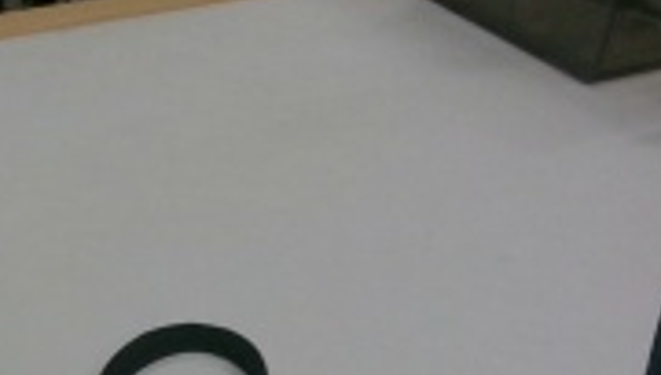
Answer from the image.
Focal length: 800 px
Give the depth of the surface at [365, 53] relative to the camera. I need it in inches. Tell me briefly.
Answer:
From where the picture was taken, the surface at [365, 53] is about 16.6 in away.
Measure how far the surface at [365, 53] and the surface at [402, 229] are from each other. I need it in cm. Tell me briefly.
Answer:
The distance separating the surface at [365, 53] and the surface at [402, 229] is roughly 15.1 cm.
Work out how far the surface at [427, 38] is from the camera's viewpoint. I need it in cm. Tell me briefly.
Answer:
Relative to the camera, the surface at [427, 38] sits at a depth of 44.3 cm.
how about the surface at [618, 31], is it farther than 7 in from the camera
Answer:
Yes
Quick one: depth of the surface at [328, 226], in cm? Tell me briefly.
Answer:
Measured from the camera, the surface at [328, 226] is 29.6 cm away.
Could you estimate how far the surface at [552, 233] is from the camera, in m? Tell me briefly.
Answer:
From the lens, the surface at [552, 233] is about 0.301 m away.
